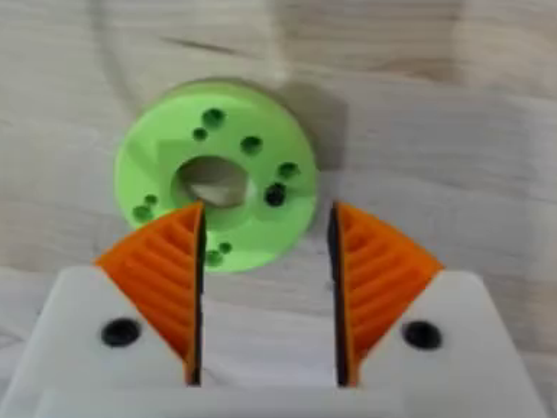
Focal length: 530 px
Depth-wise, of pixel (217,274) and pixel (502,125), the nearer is pixel (502,125).
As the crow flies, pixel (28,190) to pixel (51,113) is five centimetres.
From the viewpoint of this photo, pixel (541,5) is twenty centimetres away.
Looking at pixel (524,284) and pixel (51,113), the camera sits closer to pixel (51,113).
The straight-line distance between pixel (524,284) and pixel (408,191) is eight centimetres.
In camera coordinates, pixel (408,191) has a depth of twenty-five centimetres.
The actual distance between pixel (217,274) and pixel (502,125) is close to fifteen centimetres.
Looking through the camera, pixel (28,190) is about twenty-six centimetres away.
